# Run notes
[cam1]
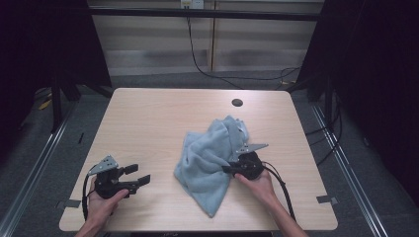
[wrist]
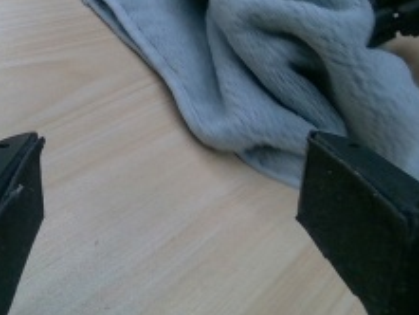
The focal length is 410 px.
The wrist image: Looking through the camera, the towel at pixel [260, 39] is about 22.3cm away.
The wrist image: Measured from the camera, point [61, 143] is 18.5cm away.
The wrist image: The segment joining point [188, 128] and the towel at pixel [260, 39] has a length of 6.0cm.
